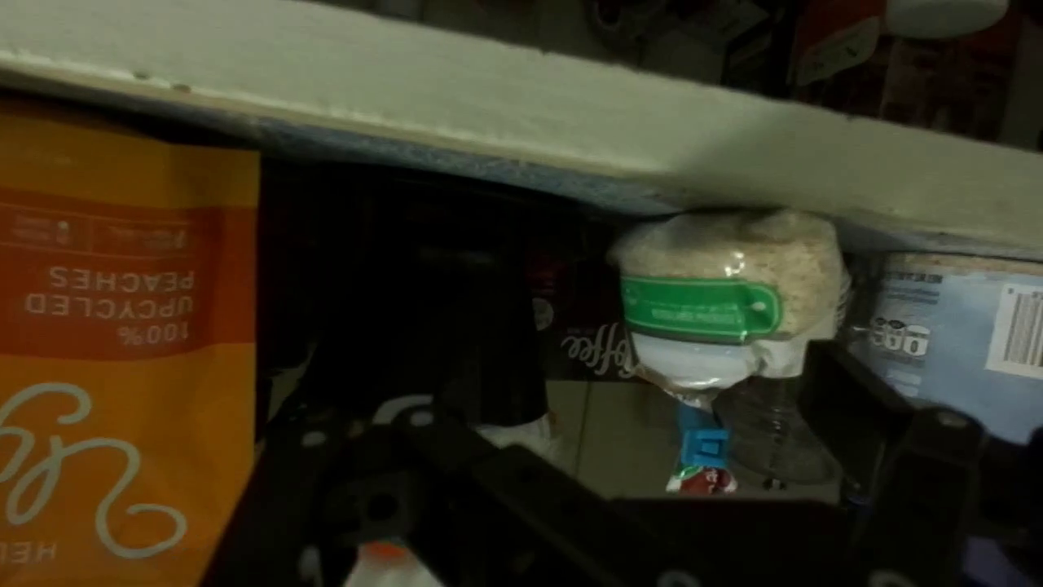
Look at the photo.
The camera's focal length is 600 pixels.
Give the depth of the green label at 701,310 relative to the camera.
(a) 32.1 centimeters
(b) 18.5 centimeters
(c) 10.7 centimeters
b

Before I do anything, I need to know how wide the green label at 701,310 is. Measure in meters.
0.020 meters.

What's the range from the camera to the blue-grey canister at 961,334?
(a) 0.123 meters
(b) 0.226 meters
b

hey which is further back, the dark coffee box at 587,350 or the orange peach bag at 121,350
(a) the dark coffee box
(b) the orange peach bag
a

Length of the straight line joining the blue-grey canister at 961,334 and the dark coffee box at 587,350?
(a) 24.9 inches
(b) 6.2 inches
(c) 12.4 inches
b

